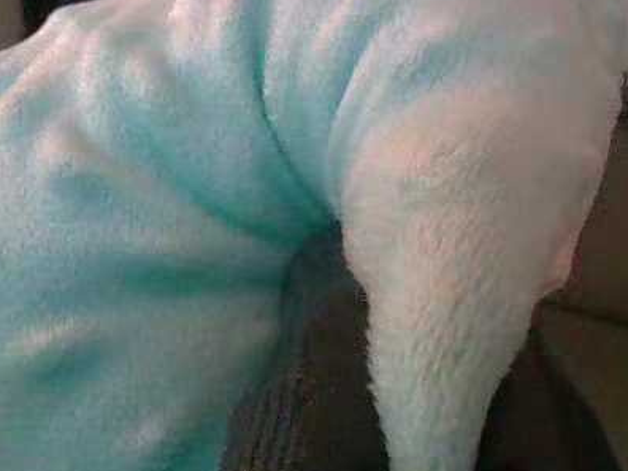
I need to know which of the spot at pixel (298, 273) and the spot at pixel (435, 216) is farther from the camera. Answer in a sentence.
I think the spot at pixel (298, 273).

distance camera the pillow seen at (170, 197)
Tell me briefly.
Estimated at 96 mm.

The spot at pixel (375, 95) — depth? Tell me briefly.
Close to 81 mm.

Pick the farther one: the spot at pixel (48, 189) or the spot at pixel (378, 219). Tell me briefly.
The spot at pixel (48, 189).

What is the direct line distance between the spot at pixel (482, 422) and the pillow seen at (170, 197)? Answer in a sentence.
They're about 57 mm apart.

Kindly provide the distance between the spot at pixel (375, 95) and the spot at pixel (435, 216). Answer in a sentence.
My estimate is 24 mm.

